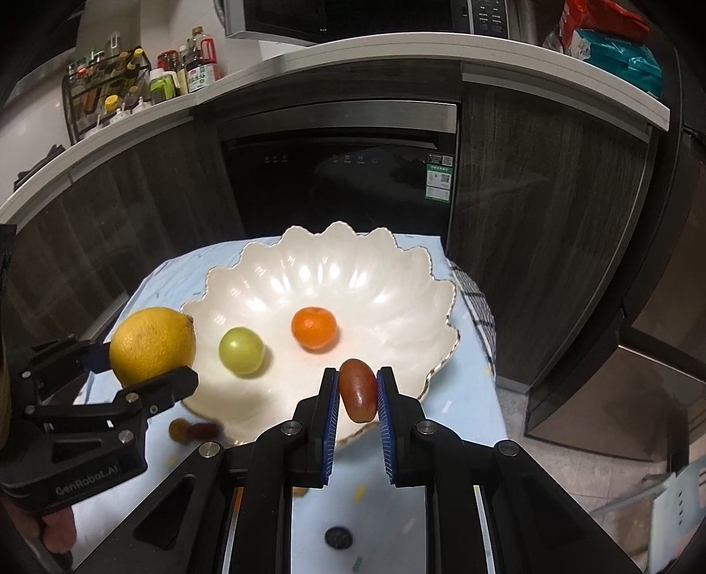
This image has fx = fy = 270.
true distance the point at (167, 234) to the point at (279, 444) ... 72 cm
measured distance the point at (501, 215) to the point at (436, 152) ... 15 cm
distance camera to the point at (167, 234) ... 56 cm
depth at the point at (436, 152) ... 38 cm
the point at (501, 215) or the point at (279, 444) nearer camera ... The point at (279, 444)
distance from camera to the point at (463, 198) ... 41 cm
viewer distance to the point at (306, 99) ... 40 cm
